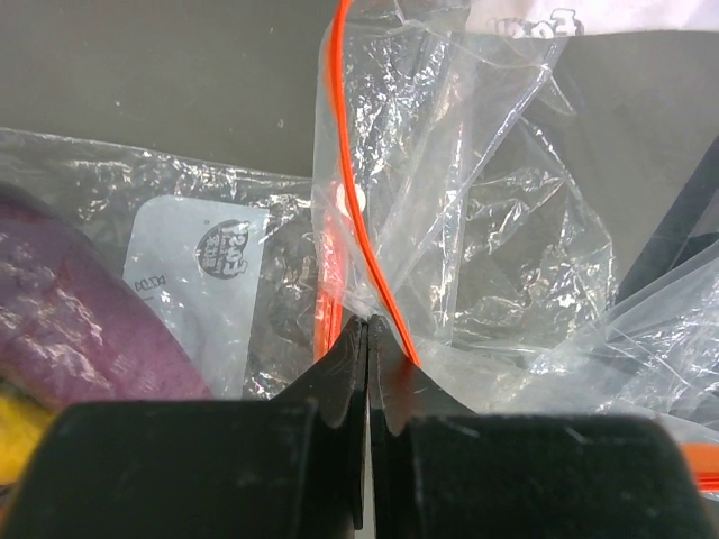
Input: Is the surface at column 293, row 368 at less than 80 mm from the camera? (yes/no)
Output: No.
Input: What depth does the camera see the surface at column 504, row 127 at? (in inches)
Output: 9.7 in.
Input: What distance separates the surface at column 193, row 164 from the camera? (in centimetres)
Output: 18.4 cm.
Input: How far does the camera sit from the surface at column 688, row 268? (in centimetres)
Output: 28.5 cm.
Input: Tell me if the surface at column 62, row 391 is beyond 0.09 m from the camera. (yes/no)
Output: Yes.
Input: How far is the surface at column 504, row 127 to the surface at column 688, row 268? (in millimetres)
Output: 160 mm.
